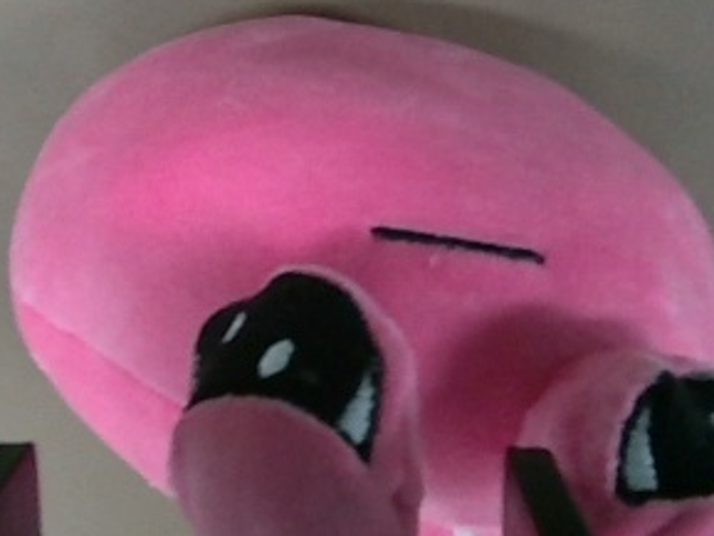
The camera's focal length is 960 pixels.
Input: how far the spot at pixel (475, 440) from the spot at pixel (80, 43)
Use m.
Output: about 0.181 m
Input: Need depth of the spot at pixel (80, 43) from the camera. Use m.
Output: about 0.283 m
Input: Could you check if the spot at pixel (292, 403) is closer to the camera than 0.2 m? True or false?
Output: true
